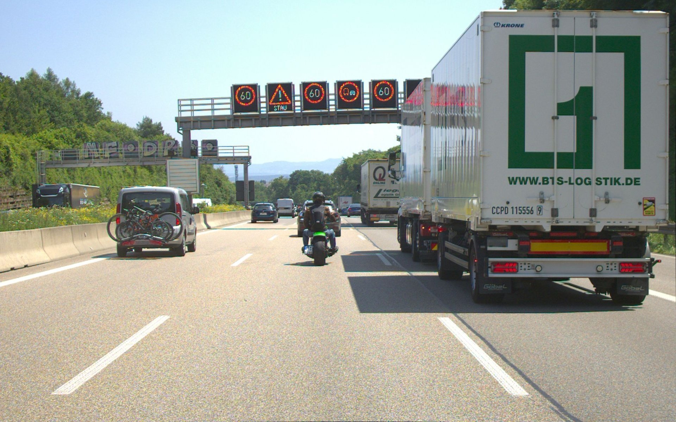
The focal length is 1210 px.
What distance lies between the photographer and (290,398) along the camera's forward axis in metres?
8.85

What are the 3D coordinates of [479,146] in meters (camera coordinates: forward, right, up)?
(17.56, 2.08, 0.87)

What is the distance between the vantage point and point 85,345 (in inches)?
473

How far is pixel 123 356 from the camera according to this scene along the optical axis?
11324 millimetres

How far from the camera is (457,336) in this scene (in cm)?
1297

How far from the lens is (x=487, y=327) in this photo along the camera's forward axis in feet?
45.2

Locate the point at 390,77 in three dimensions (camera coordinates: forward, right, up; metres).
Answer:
(66.54, 3.05, 7.07)

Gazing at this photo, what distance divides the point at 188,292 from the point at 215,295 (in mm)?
850

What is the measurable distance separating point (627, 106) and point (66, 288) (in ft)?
31.0

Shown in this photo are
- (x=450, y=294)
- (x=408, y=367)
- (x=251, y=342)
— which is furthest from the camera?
(x=450, y=294)

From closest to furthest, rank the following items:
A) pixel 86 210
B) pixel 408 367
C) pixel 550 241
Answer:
1. pixel 408 367
2. pixel 550 241
3. pixel 86 210

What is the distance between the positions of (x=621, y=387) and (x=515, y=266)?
6.23 metres

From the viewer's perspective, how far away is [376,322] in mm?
14436

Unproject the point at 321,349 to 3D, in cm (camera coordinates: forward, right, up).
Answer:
(1176, -14, -139)

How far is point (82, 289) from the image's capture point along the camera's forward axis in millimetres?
19202

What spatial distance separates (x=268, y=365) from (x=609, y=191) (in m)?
6.56

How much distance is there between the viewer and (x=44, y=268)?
24.8 meters

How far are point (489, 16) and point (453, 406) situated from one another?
8.84 metres

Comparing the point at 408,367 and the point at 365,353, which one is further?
the point at 365,353

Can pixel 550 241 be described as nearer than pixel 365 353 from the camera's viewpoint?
No

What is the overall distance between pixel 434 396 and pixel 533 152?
704 centimetres

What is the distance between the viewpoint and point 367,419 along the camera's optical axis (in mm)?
8166

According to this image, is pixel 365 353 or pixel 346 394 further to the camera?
pixel 365 353
